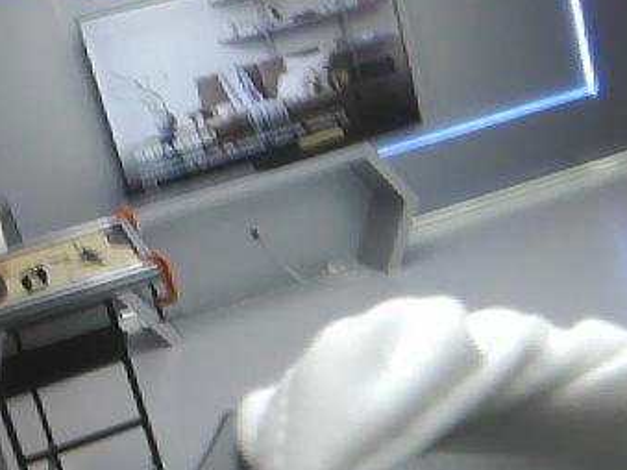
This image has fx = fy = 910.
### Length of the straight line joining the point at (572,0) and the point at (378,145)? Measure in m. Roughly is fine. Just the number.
1.6

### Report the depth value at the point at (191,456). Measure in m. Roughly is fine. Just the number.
3.9

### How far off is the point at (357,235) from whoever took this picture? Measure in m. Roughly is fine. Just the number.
6.3

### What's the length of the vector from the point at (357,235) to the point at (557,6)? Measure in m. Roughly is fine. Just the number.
2.0

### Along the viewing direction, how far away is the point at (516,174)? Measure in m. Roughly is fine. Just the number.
6.4

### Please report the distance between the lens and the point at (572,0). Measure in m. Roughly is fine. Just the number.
6.2

